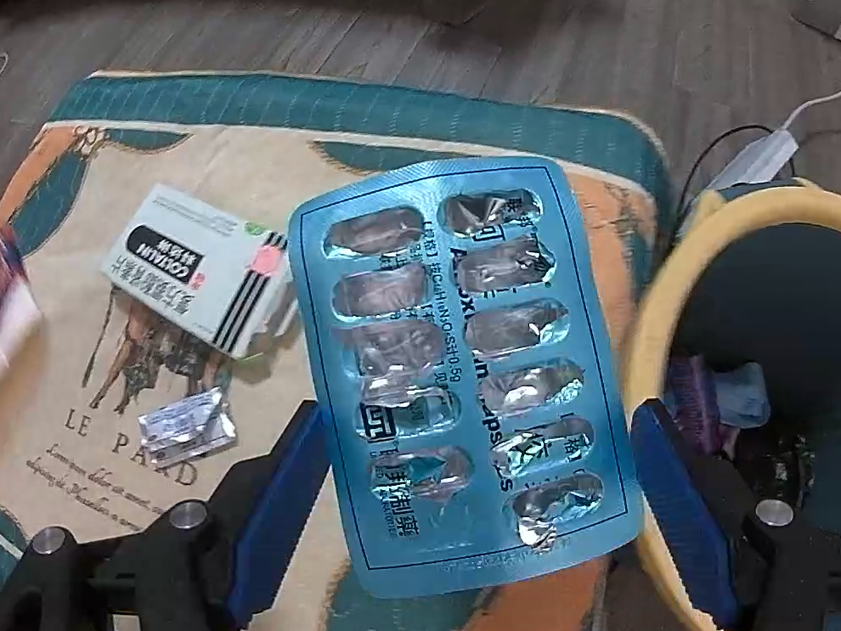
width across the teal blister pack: 6.5 cm
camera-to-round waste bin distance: 29.0 cm
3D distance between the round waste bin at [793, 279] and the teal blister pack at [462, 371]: 27.1 cm
